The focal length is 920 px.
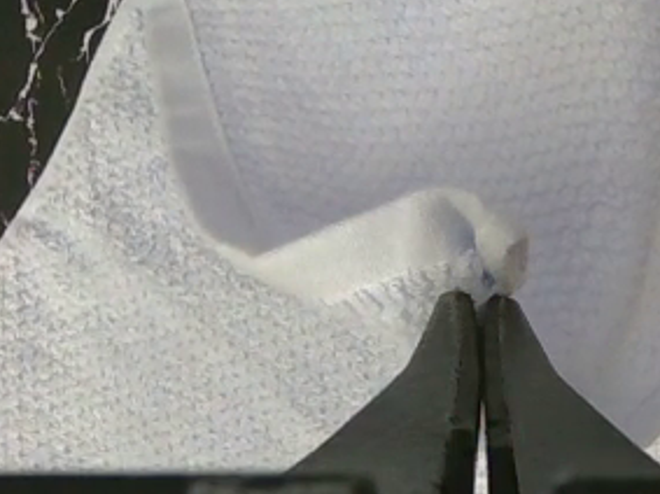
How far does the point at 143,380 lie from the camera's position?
28.1 cm

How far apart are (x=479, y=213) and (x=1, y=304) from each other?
0.623 feet

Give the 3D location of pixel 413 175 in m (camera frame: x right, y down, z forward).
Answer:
(0.021, -0.017, 0.224)

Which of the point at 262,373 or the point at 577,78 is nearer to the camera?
the point at 577,78

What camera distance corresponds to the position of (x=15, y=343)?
29.3cm

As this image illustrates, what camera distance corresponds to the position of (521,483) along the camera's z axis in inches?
3.01

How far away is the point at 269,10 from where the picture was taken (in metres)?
0.249

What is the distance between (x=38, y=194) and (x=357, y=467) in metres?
0.229

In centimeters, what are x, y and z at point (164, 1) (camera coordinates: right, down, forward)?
(-4.5, -6.8, 26.2)

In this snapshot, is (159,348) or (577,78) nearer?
(577,78)

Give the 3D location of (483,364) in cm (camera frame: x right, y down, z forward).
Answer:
(2.0, 1.5, 11.5)

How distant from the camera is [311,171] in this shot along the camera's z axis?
9.44 inches

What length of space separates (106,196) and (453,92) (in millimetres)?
112

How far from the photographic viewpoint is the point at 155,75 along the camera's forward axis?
0.858 ft

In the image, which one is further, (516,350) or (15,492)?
(516,350)

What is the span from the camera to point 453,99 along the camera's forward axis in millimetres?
222

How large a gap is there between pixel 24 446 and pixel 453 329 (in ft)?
0.674

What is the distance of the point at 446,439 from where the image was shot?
8.9 cm

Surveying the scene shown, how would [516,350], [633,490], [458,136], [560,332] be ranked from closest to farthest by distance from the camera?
1. [633,490]
2. [516,350]
3. [560,332]
4. [458,136]

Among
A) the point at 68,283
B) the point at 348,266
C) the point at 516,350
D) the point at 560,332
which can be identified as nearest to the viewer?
the point at 516,350

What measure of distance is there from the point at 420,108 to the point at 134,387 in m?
0.123

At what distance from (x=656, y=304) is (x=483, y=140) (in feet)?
0.183

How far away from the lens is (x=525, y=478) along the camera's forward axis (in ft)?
0.253
